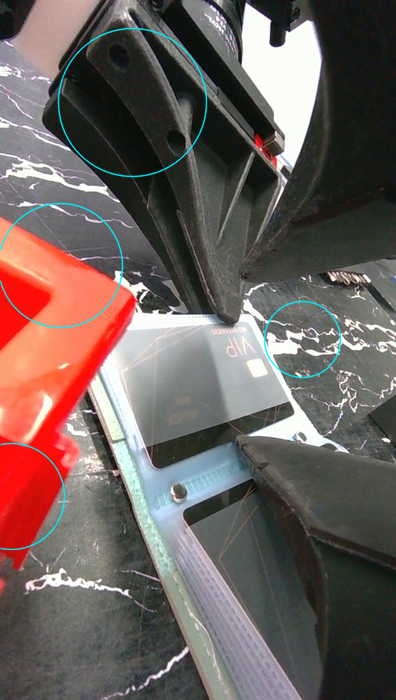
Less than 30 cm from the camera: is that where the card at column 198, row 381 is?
yes
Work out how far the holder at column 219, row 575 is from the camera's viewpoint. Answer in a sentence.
From where the picture was taken, the holder at column 219, row 575 is about 10.9 cm away.
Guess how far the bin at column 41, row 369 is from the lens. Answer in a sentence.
Seen from the camera, the bin at column 41, row 369 lies at a depth of 4.0 cm.
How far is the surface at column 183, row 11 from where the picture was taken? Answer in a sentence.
The range from the camera to the surface at column 183, row 11 is 13.3 cm.
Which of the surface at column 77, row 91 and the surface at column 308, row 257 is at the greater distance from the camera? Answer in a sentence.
Comparing the surface at column 308, row 257 and the surface at column 77, row 91, the more distant object is the surface at column 77, row 91.
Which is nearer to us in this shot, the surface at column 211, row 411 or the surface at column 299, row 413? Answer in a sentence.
Comparing the surface at column 211, row 411 with the surface at column 299, row 413, the nearer to the camera is the surface at column 211, row 411.
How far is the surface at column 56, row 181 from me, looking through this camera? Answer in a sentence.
The z-distance from the camera to the surface at column 56, row 181 is 22.1 cm.
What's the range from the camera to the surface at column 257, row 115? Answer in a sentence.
From the viewpoint of this photo, the surface at column 257, row 115 is 16.6 cm away.
